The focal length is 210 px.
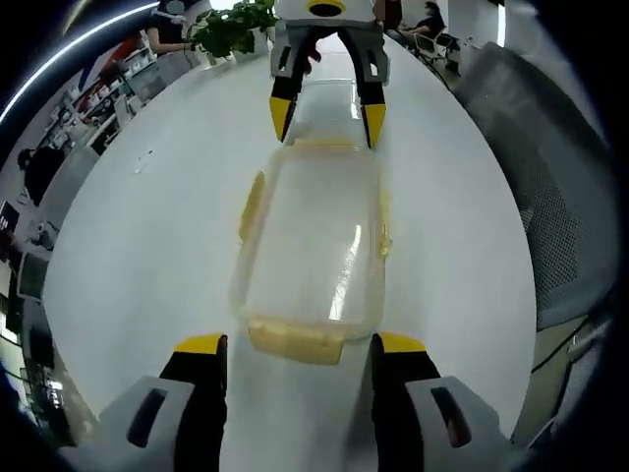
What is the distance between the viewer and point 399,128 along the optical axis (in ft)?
0.70

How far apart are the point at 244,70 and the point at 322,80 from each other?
0.33 meters

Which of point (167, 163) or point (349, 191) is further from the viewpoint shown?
point (167, 163)

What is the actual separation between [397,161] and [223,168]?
195mm

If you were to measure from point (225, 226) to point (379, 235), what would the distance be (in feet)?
0.45

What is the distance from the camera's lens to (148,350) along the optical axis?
5.44 inches

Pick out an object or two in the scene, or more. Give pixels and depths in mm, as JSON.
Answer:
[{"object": "container", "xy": [313, 251], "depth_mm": 159}]

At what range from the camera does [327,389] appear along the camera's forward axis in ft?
0.37

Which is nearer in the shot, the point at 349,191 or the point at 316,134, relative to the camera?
the point at 349,191

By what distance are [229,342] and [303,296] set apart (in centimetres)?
6.9

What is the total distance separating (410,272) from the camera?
0.460 feet

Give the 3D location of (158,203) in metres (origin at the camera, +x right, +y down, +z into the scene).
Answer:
(-0.203, -0.047, 0.224)

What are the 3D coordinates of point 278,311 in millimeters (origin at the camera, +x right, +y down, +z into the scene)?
(-22, 52, 142)

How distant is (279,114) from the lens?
177 mm

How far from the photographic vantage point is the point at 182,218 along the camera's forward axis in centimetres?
20.1

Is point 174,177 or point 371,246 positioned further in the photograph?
point 174,177

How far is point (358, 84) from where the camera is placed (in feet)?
0.50

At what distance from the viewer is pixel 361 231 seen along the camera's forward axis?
16.0 centimetres
